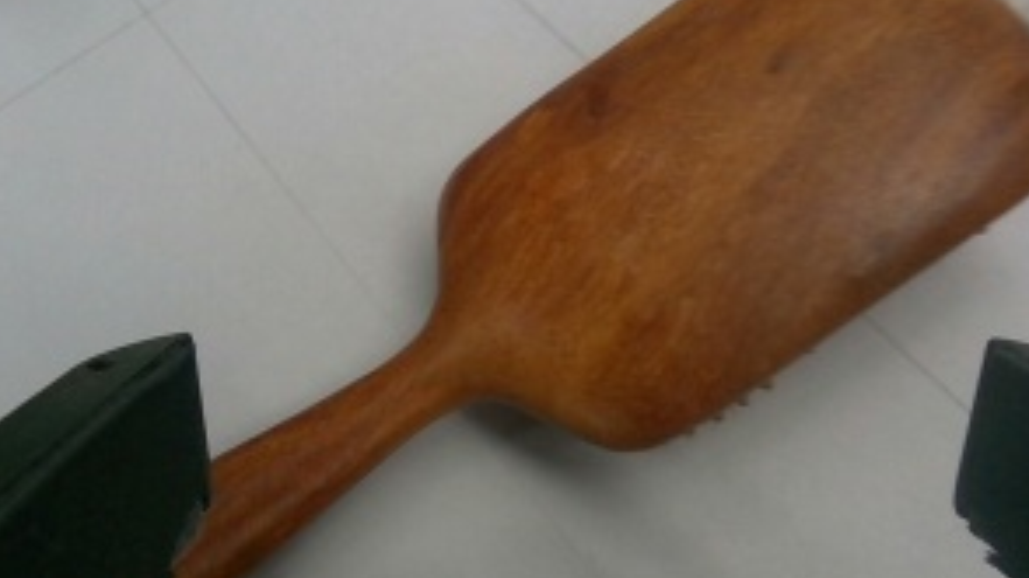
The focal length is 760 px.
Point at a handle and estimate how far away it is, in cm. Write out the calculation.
Position in the image: (292, 471)
Opposite edges: (249, 439), (310, 515)
Size in pixels = sqrt((310 - 249)**2 + (515 - 439)**2) = 97 px
Physical size ~ 2.2 cm
Distance from the camera = focal length * physical size / size in pixels = 760 * 2.2 / 97 = 17.2 cm
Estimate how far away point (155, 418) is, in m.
0.079
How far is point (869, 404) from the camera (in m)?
0.182
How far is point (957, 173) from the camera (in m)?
0.147
